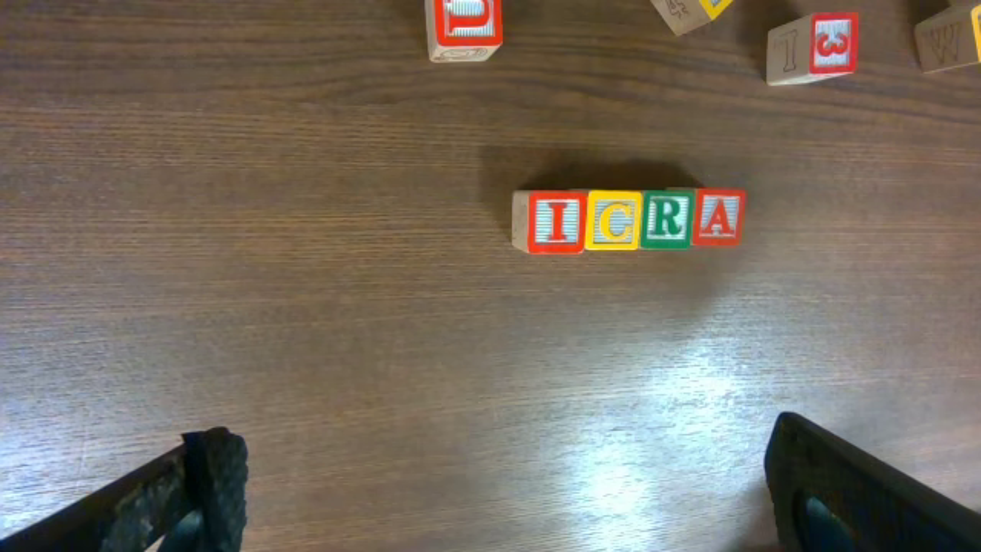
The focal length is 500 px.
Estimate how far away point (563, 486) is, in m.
0.311
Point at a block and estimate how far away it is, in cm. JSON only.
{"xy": [471, 32], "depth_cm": 22.0}
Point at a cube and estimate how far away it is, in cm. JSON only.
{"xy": [546, 212], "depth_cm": 24.4}
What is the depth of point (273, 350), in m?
0.256
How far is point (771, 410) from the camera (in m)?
0.337
